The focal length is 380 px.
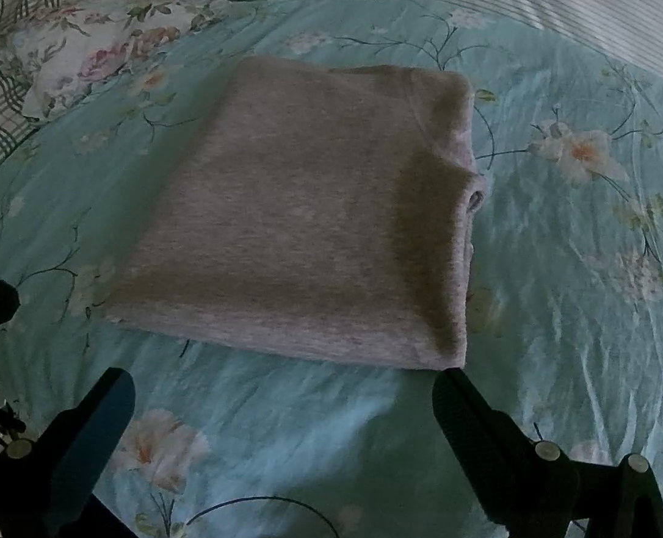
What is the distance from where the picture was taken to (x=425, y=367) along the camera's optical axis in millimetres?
182

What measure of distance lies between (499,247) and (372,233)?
9.9 cm

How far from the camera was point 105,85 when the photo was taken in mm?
486

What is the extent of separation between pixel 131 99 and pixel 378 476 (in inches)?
20.77

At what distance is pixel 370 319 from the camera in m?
0.19

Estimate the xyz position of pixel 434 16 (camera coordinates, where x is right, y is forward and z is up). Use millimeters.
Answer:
(167, 459, 375)

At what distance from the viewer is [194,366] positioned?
0.21m

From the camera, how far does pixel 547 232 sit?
0.24 m

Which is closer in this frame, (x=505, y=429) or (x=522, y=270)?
(x=505, y=429)

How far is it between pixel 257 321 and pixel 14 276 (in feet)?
0.89

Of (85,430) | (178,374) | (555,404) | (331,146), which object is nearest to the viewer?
(85,430)

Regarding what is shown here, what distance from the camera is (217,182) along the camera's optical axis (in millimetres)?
245

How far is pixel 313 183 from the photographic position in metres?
0.24

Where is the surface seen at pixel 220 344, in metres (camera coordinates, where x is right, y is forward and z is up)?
(-0.065, 0.215, -0.045)

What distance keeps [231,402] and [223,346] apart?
1.41 inches

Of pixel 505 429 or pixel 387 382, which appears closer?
pixel 505 429

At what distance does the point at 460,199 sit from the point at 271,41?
41.2 centimetres

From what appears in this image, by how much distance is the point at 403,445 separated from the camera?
17.3 cm

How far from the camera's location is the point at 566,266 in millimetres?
218

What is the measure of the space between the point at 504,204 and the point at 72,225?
1.249 ft

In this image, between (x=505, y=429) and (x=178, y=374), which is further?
(x=178, y=374)

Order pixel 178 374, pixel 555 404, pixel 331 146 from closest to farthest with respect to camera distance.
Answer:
pixel 555 404 < pixel 178 374 < pixel 331 146

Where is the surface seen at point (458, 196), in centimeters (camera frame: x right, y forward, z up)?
(7.1, 19.9, 4.0)
